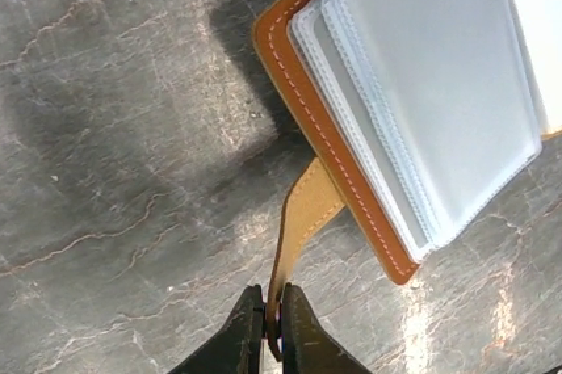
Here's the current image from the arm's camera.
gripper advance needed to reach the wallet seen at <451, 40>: 58 millimeters
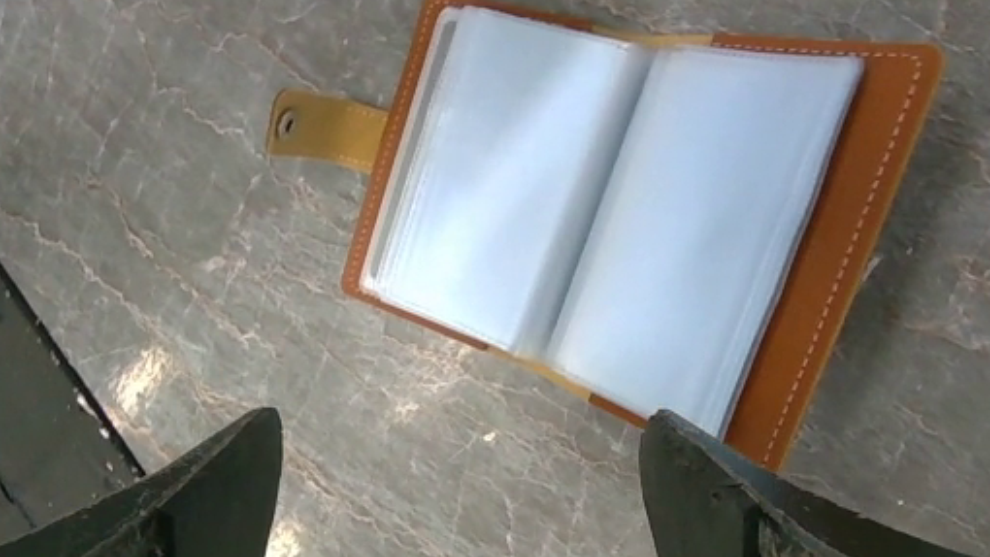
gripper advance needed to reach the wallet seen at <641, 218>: 73 millimeters
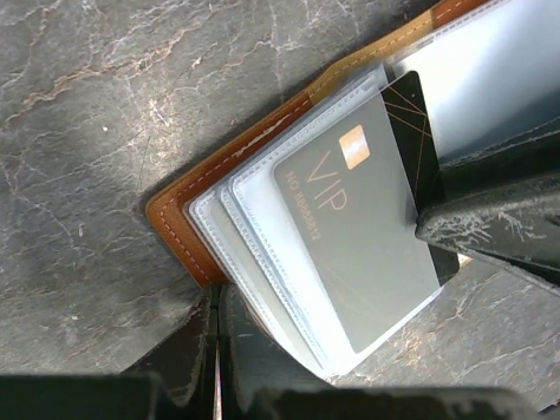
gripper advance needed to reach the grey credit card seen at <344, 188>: 18 millimeters
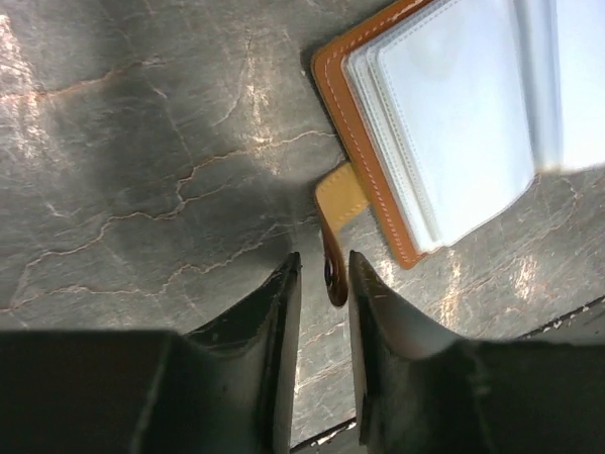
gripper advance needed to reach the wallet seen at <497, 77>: 51 millimeters
